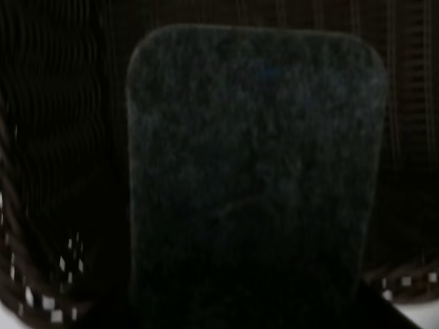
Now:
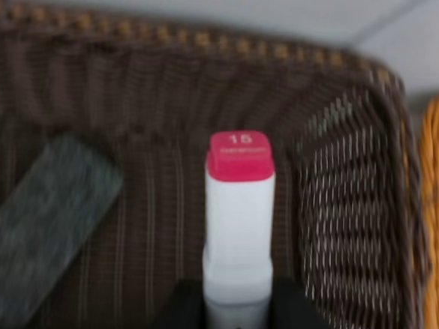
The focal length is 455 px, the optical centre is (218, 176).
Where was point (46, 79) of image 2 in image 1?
out of view
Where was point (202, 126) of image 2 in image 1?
out of view
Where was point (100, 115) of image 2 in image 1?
out of view
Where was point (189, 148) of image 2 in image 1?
out of view
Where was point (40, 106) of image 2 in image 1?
out of view
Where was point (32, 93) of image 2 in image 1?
out of view
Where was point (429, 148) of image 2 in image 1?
out of view
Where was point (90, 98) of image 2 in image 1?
out of view
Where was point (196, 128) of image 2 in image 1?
out of view
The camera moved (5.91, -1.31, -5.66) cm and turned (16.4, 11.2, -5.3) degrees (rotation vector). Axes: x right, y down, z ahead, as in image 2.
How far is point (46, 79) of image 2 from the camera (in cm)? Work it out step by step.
In image 1: out of view, so can't triangulate
Estimated depth ≈ 25.0 cm
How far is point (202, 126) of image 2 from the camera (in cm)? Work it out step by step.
In image 1: out of view, so can't triangulate
Estimated depth ≈ 32.7 cm
